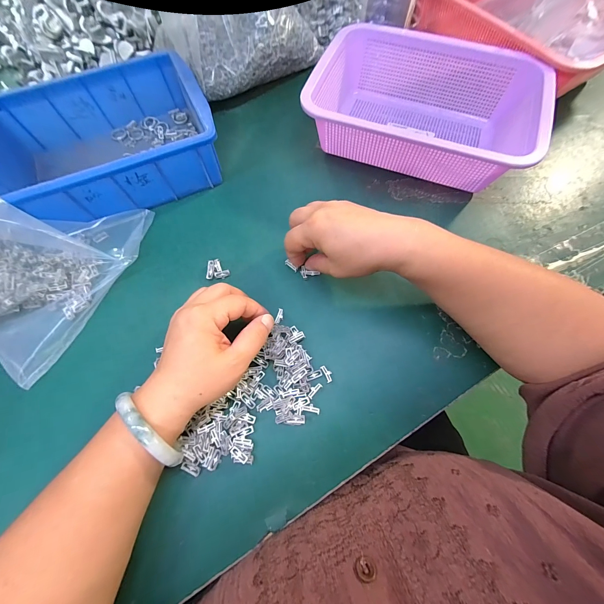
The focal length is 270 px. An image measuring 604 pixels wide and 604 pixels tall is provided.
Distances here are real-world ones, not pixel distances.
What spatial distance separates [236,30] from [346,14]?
0.605 feet

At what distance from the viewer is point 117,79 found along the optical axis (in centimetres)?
34.1

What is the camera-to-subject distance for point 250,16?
350mm

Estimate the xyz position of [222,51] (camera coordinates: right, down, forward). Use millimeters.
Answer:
(-108, -338, 363)

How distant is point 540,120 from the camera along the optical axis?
284 mm

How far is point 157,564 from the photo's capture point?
0.684 ft

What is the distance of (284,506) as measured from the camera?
0.731 ft

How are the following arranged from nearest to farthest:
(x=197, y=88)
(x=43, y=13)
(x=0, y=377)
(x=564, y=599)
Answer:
(x=564, y=599) → (x=0, y=377) → (x=197, y=88) → (x=43, y=13)

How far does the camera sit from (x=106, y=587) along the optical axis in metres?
0.180

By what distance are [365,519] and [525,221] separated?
36.3 centimetres

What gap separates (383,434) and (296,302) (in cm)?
15.1

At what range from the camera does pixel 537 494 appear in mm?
171

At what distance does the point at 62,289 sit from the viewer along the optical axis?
288 mm

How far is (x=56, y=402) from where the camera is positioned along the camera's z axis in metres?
0.252

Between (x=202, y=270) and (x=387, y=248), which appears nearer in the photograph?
(x=387, y=248)

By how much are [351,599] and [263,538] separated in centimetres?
8.3

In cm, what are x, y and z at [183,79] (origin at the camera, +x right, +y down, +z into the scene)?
(-14.3, -26.8, 32.3)

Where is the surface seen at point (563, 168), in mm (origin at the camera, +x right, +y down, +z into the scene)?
(337, -173, 347)

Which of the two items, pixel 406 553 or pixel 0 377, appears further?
pixel 0 377

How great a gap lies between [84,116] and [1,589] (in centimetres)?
47.2

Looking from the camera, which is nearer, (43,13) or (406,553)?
(406,553)

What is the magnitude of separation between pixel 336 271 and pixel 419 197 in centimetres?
18.0

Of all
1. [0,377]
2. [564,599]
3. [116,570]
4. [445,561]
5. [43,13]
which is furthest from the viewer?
[43,13]
